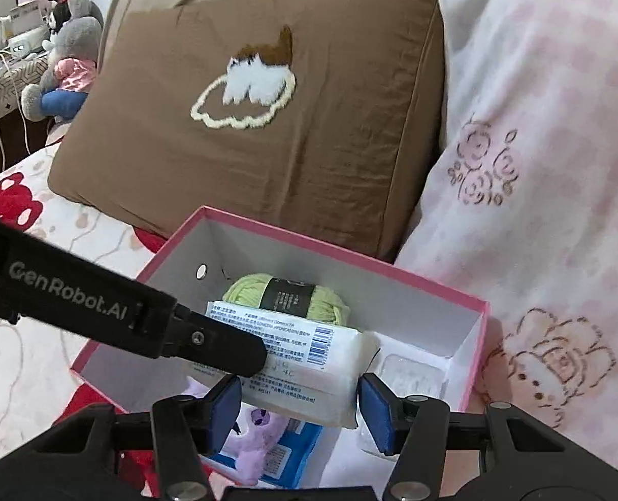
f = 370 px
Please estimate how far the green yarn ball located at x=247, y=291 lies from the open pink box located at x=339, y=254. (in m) about 0.088 m
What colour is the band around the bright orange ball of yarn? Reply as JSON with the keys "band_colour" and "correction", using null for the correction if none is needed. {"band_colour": "black", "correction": "The yarn is light green, not bright orange."}
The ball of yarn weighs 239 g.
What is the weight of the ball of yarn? 239 g
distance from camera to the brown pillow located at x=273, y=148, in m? about 0.354 m
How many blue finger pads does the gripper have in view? Two
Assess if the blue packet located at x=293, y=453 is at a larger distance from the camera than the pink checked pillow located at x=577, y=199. yes
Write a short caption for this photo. Robot gripper holding a packet over a box
